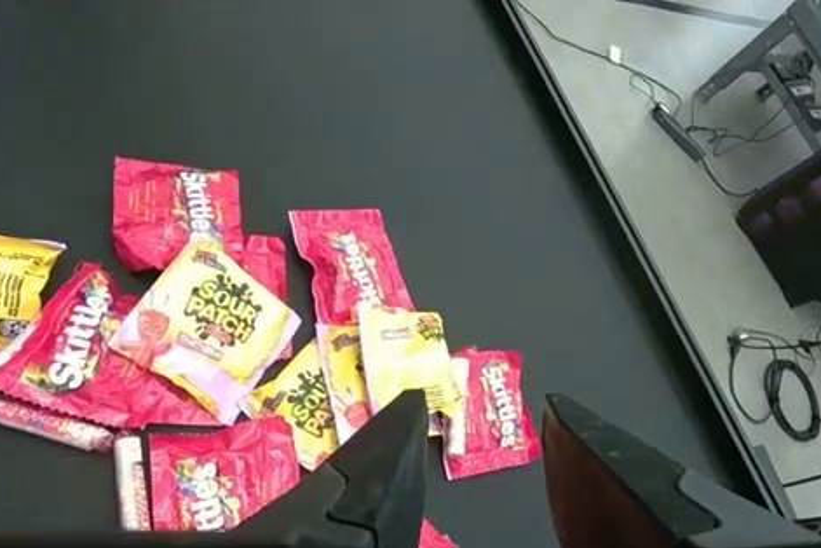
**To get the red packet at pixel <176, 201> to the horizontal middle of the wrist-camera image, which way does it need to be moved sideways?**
right

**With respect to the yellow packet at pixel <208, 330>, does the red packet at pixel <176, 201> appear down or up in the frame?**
up

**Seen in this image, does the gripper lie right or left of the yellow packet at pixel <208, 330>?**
right

